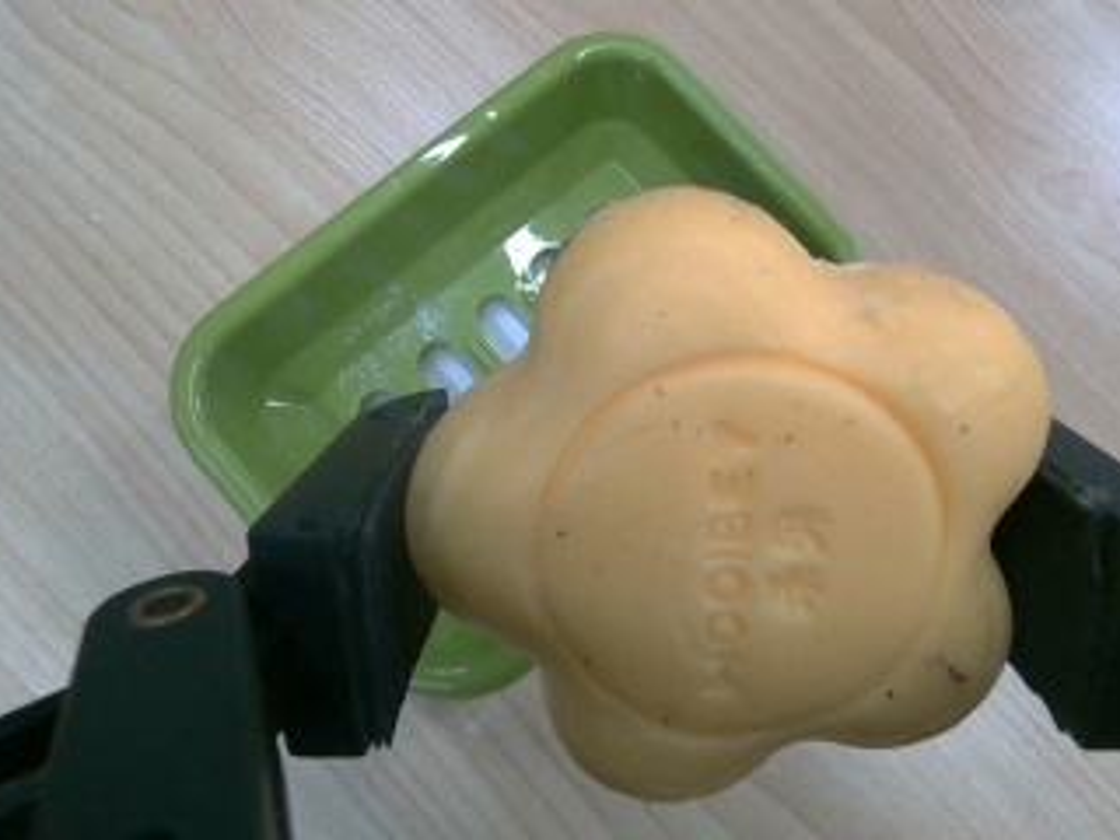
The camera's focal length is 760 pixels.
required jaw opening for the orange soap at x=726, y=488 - 6.0 centimetres
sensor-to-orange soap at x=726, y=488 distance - 6.3 centimetres
